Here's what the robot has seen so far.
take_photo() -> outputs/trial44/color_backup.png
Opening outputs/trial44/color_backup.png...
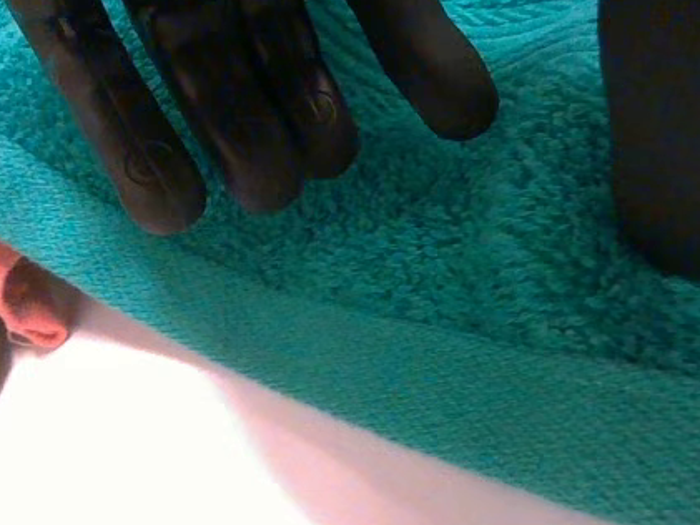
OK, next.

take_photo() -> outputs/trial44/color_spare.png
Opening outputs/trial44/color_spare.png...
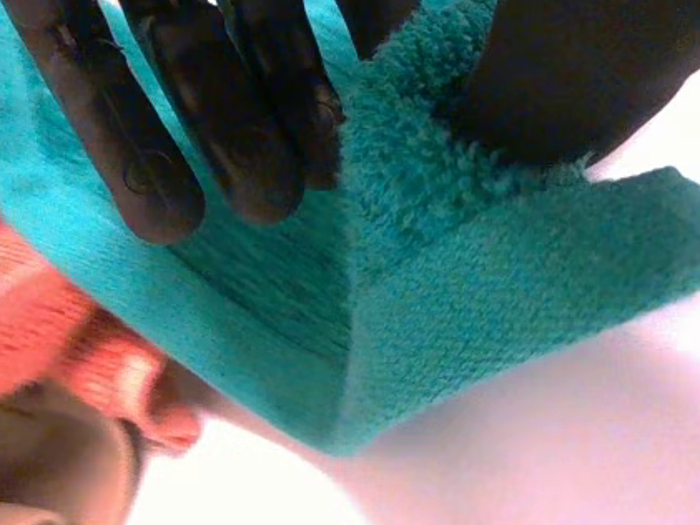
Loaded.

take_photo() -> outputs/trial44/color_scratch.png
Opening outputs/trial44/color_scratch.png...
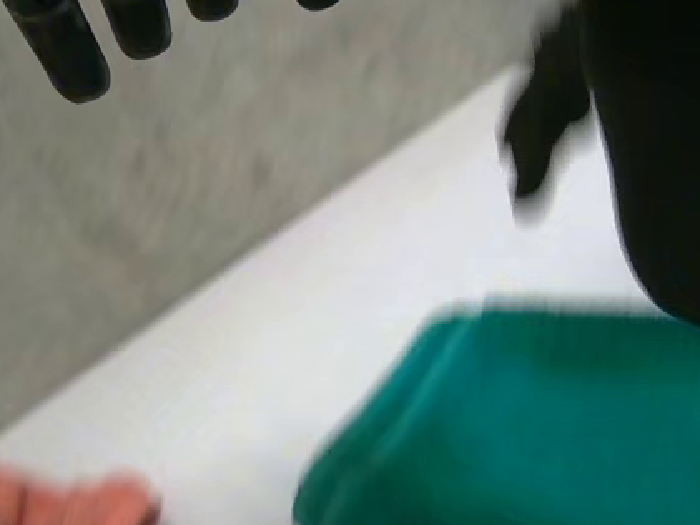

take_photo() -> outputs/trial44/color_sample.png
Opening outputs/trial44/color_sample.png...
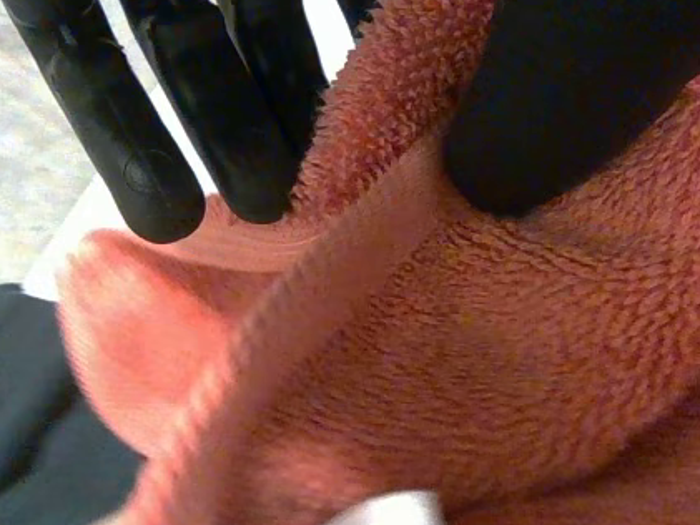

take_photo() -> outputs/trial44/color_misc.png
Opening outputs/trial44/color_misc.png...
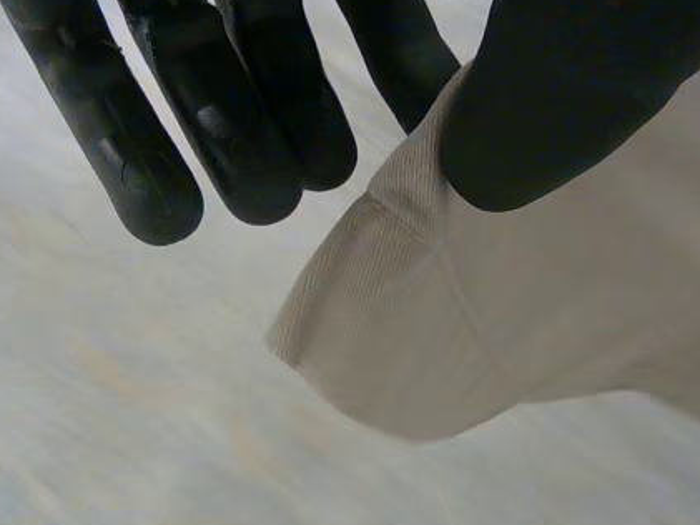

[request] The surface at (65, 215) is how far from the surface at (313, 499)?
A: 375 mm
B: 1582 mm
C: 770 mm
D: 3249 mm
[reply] A
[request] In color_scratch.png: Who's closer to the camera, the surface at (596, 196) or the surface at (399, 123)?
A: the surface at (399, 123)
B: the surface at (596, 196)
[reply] B
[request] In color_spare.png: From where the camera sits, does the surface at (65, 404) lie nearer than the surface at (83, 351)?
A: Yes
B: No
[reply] B
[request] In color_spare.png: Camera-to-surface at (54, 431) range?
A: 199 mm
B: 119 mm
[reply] A
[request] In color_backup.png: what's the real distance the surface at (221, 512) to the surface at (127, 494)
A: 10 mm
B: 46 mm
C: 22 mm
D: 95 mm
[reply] C
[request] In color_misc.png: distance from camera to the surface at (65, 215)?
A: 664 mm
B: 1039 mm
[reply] A
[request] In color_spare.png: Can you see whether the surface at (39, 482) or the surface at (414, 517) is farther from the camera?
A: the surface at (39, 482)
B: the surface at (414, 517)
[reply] A
